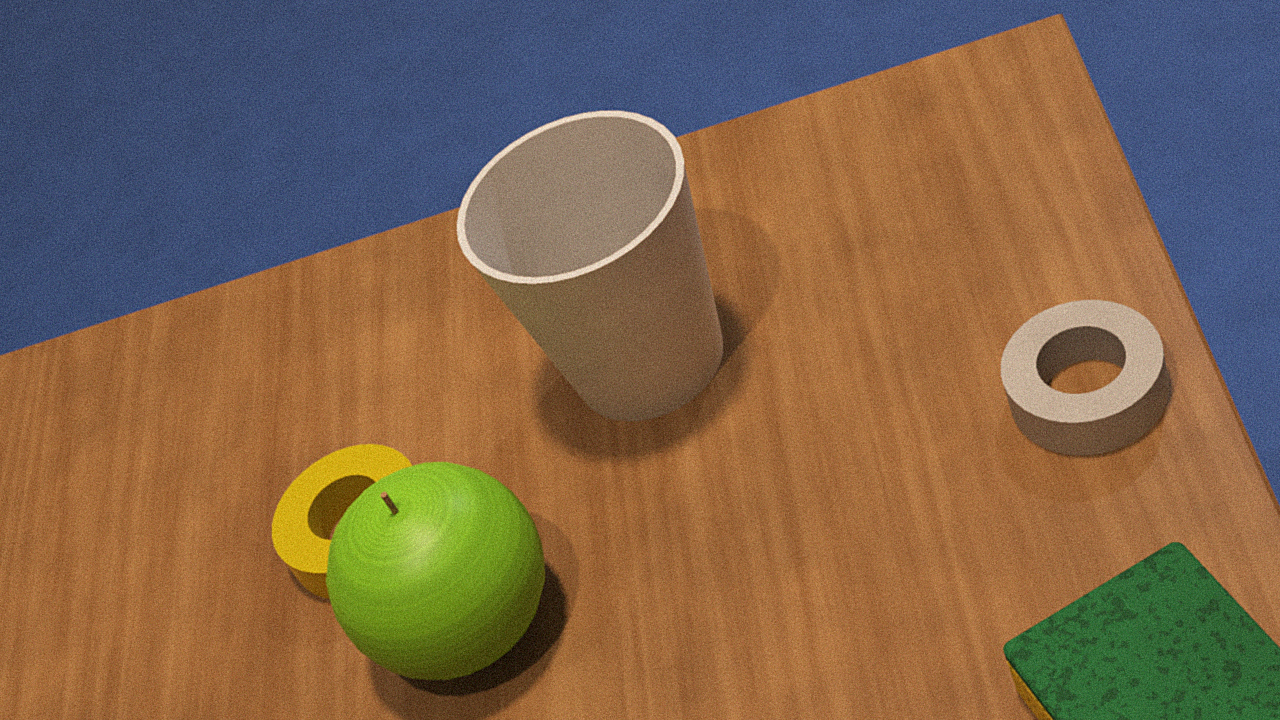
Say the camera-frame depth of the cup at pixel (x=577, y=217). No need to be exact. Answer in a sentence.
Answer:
The estimated depth of the cup at pixel (x=577, y=217) from the camera is 75 cm.
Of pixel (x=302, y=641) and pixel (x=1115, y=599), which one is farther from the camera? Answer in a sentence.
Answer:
When pixel (x=1115, y=599) and pixel (x=302, y=641) are compared by camera distance, the farther is pixel (x=302, y=641).
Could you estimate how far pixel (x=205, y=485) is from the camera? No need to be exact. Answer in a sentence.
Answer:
The camera depth at pixel (x=205, y=485) is 80 cm.
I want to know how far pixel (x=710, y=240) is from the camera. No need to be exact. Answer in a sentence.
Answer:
Pixel (x=710, y=240) sits 80 cm from the camera.
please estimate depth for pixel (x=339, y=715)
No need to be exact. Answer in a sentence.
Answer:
Pixel (x=339, y=715) is at a depth of 69 cm.
